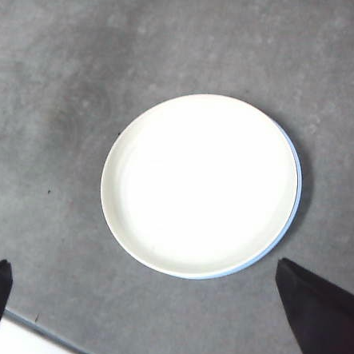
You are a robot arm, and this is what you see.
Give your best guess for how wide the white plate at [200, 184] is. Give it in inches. 8.5 in
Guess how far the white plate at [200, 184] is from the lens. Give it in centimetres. 39.6 cm
